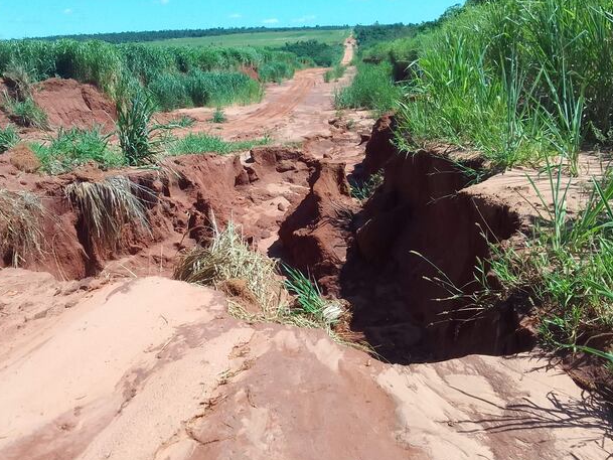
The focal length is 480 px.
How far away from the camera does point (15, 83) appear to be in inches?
559

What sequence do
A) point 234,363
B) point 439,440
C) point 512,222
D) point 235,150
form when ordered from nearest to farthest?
1. point 439,440
2. point 234,363
3. point 512,222
4. point 235,150

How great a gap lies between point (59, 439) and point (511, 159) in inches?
135

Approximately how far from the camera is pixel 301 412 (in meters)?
1.94

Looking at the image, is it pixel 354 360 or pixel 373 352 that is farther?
pixel 373 352

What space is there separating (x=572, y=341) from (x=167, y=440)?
69.2 inches

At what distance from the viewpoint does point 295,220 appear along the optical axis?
21.2ft

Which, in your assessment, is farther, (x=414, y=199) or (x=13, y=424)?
(x=414, y=199)

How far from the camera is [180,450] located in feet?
5.93

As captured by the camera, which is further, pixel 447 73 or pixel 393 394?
pixel 447 73

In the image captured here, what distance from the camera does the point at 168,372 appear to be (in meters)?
2.31

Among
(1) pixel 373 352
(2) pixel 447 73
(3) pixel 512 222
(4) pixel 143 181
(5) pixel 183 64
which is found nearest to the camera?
(3) pixel 512 222

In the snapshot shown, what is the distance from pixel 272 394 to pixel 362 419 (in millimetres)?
404

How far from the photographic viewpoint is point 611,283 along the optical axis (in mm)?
2150

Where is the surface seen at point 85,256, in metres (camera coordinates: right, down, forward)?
(-2.63, 0.31, 5.62)

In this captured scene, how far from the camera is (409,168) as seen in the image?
5425mm

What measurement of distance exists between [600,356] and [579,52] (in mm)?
3026

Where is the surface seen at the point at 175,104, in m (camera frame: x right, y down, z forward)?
(-5.01, -4.81, 18.21)

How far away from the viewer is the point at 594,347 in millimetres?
2058

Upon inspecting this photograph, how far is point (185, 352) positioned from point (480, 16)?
18.7ft

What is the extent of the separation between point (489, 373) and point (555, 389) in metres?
0.26

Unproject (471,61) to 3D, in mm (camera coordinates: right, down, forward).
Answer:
(1703, -1736, 4975)

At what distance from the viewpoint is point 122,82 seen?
15346 millimetres
